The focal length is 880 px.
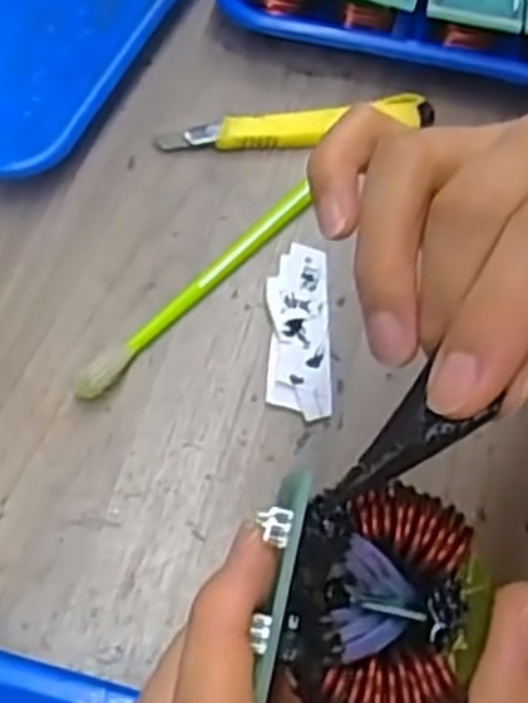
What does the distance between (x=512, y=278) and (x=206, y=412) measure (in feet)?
0.716

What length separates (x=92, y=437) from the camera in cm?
36.2

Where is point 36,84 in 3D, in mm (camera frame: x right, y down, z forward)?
(-117, -137, 434)

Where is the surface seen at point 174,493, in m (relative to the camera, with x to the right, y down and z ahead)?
(-0.036, 0.055, 0.357)

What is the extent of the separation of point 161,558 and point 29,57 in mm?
269

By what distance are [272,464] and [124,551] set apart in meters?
0.068

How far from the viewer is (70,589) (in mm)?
336

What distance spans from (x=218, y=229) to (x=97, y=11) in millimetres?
157

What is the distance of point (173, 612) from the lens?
0.337m

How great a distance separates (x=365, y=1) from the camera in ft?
1.432

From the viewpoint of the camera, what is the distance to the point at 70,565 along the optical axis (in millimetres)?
340

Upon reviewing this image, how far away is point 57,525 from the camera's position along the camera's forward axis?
1.133 feet

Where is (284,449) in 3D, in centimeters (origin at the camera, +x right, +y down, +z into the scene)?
(0.7, 3.9, 37.1)

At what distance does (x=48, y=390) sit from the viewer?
1.214ft

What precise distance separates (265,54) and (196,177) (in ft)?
0.304

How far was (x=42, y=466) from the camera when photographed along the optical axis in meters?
0.353

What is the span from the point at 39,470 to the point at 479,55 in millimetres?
293

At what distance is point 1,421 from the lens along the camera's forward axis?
36.0 centimetres
